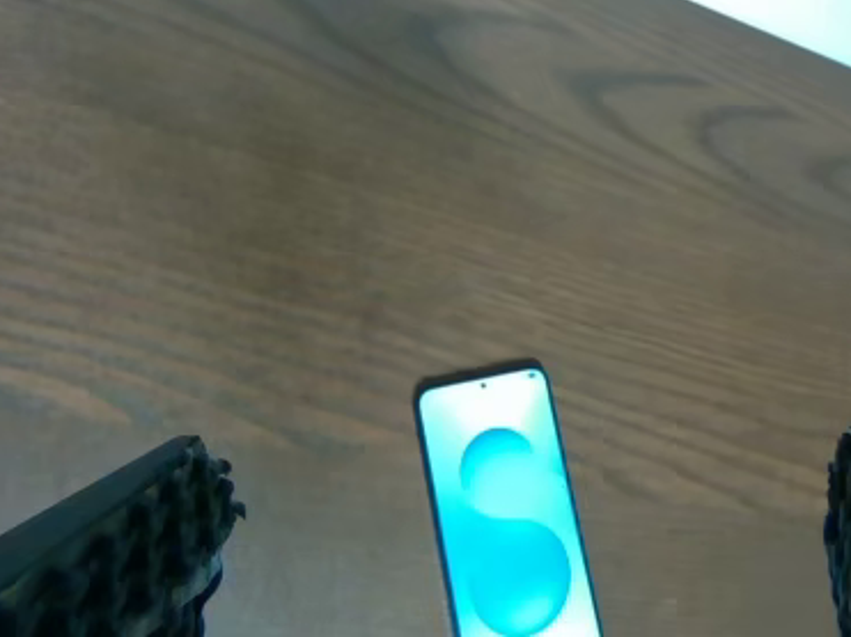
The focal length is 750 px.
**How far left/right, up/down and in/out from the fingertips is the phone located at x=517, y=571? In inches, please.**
left by 0.4 in, down by 9.8 in, forward by 7.4 in

